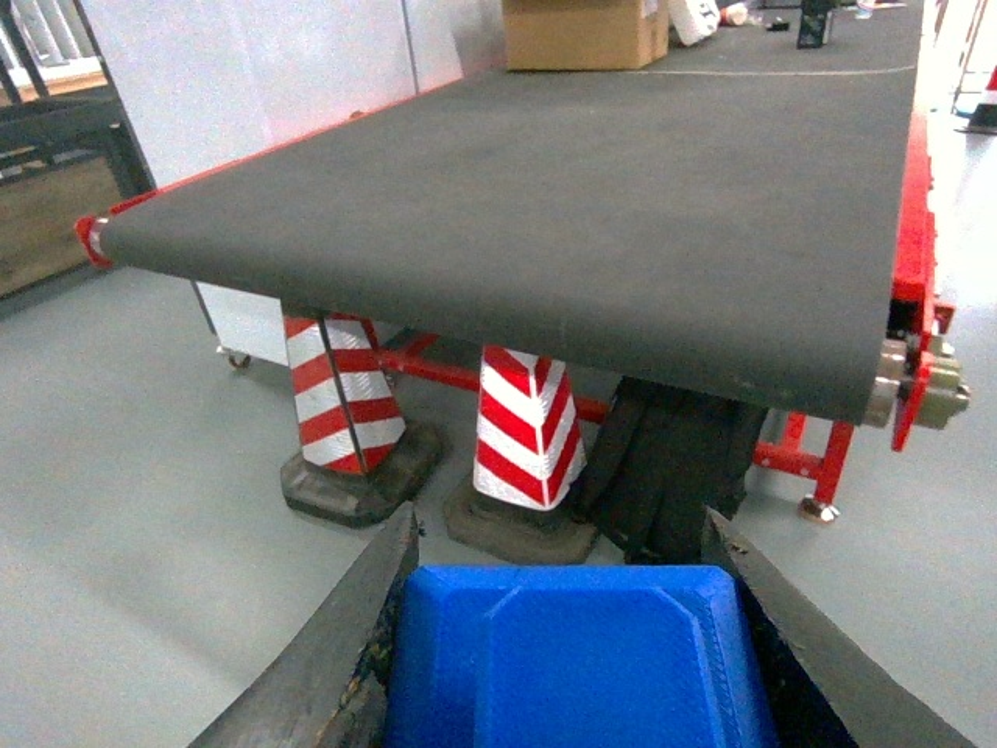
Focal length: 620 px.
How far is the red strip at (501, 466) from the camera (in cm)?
135.1
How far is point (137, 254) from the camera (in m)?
1.051
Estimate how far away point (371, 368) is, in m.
1.466
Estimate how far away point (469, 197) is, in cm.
100.1
